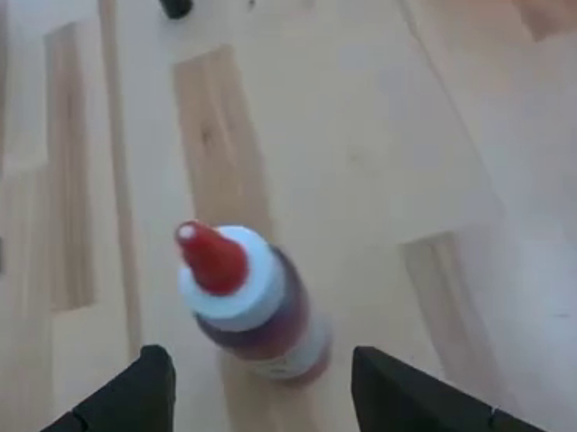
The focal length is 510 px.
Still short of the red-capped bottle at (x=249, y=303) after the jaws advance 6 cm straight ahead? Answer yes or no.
no
